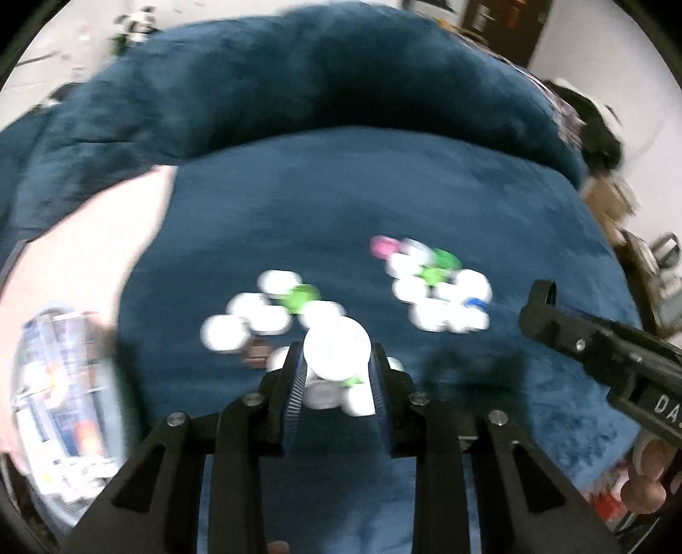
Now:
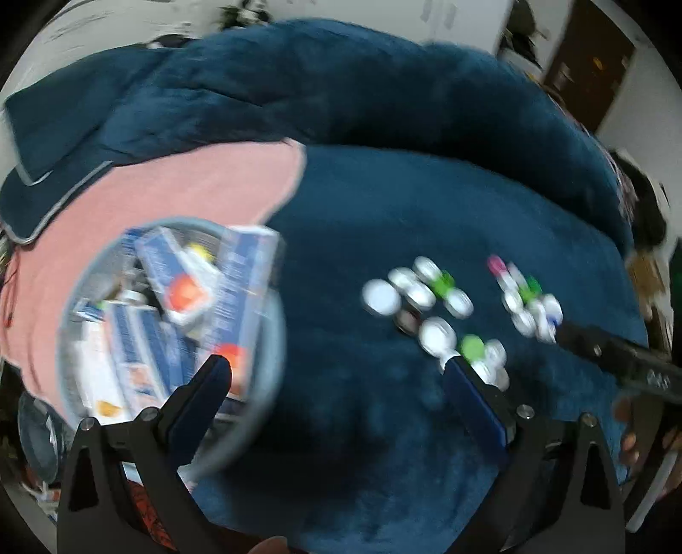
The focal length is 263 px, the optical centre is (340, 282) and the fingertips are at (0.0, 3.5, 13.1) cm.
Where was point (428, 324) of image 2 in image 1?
[279, 352]
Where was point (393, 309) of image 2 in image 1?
[239, 342]
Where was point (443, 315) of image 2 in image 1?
[300, 335]
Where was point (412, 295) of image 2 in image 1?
[257, 321]
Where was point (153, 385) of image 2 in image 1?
[59, 455]
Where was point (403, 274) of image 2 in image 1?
[247, 300]
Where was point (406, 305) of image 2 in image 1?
[254, 334]
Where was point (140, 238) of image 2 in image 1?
[30, 330]
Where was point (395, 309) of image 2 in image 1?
[242, 342]
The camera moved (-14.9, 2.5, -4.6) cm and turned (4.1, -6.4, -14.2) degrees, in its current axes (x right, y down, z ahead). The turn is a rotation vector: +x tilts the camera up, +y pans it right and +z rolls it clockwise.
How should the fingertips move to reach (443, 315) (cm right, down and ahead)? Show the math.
In image 1: (300, 335)
Lens distortion: small
Corrected for the turn = (300, 335) rotated by (-4.1, 6.4, 14.2) degrees = (315, 346)
Shift in x = 315 - 443 = -128 px
Pixels from centre = 315 - 340 = -25 px
Depth = (focal length * move right - pixels from centre * move ahead) / shift = (263 * (-14.9) - (-25) * (-4.6)) / (-128) = (-3918.7 - 115) / (-128) = -4033.7 / (-128) = 31.5 cm
Right of the camera ≈ 13.2 cm
Down from the camera ≈ 4.1 cm
Offset = (right, down, depth) - fingertips = (13.2, 4.1, 31.5) - (0.0, 3.5, 13.1) = (13.2, 0.6, 18.4) cm
Would the fingertips close on that exact spot? no
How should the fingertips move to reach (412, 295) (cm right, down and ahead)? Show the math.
In image 1: (257, 321)
Lens distortion: small
Corrected for the turn = (257, 321) rotated by (-4.1, 6.4, 14.2) degrees = (278, 321)
Shift in x = 278 - 412 = -134 px
Pixels from centre = 278 - 340 = -62 px
Depth = (focal length * move right - pixels from centre * move ahead) / shift = (263 * (-14.9) - (-62) * (-4.6)) / (-134) = (-3918.7 - 285.2) / (-134) = -4203.9 / (-134) = 31.4 cm
Right of the camera ≈ 8.9 cm
Down from the camera ≈ 1.6 cm
Offset = (right, down, depth) - fingertips = (8.9, 1.6, 31.4) - (0.0, 3.5, 13.1) = (8.9, -1.9, 18.3) cm
Would the fingertips close on that exact spot? no
